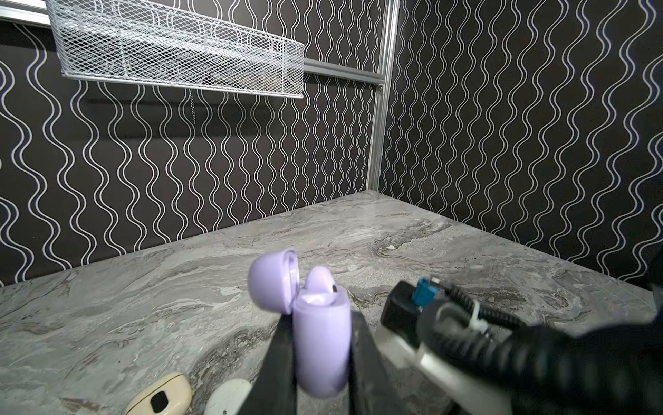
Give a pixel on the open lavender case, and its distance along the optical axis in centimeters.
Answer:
(323, 345), 7.1 centimeters

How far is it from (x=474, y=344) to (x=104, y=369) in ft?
1.273

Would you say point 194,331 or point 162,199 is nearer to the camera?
point 194,331

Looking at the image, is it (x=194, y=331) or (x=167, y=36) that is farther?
(x=167, y=36)

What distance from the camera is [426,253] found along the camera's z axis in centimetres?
53.3

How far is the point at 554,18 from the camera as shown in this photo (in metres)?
0.515

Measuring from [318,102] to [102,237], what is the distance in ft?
2.044

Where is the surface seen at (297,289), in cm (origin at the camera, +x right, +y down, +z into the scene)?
(-1.1, 3.4, 8.7)

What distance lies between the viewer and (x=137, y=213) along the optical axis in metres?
0.506

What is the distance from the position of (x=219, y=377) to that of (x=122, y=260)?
1.105ft

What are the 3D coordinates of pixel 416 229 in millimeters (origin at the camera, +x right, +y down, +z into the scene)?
(251, 91, 642)

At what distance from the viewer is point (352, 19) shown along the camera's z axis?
0.744m

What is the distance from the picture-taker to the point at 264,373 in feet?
0.214

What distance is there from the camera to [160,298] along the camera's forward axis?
0.371 metres

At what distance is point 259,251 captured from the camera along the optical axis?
0.506 m

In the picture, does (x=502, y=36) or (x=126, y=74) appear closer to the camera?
(x=126, y=74)

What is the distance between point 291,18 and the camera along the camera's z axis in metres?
0.622

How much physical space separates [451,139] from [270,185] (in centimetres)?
58.4
